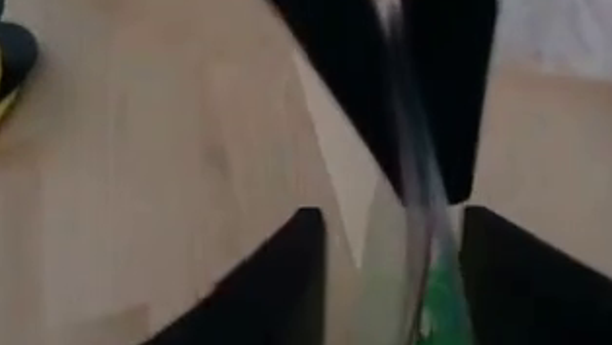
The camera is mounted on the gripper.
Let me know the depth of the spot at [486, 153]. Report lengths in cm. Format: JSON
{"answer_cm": 28.0}
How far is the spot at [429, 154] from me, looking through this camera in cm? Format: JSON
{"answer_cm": 9.1}
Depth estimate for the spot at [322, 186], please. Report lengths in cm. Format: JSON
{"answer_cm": 28.3}
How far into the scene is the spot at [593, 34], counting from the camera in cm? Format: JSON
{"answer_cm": 30.1}
